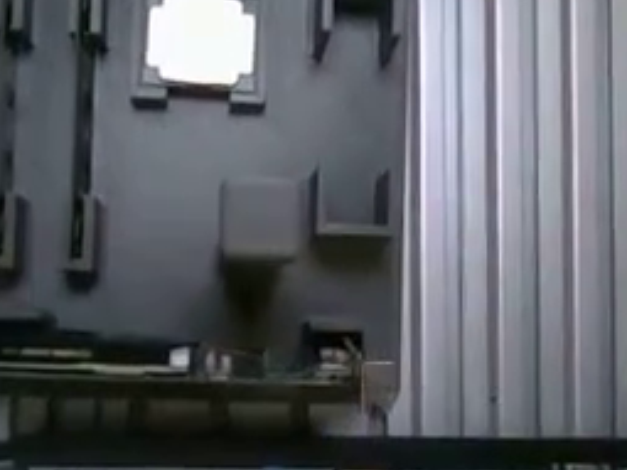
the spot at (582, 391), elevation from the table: 0.000 m
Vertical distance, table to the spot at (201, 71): 0.018 m
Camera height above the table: 0.474 m
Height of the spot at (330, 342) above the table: 0.036 m
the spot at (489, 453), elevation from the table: 0.019 m
